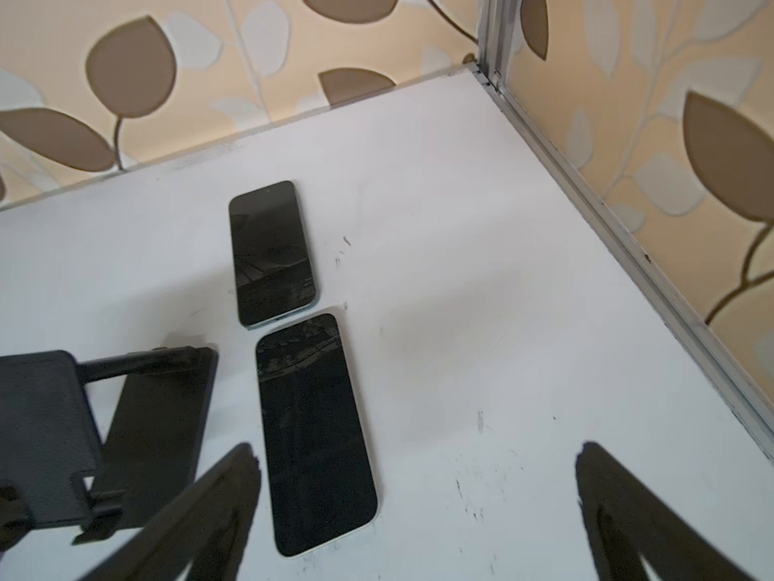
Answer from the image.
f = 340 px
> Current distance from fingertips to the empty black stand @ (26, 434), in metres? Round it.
~0.22 m
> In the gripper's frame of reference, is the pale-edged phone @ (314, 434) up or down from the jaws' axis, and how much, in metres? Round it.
down: 0.13 m
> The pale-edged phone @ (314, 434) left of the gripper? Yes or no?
yes
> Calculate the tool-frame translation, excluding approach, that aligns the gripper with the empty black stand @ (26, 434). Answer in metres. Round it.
left: 0.20 m, then down: 0.07 m
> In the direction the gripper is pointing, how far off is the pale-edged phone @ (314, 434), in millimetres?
~115 mm
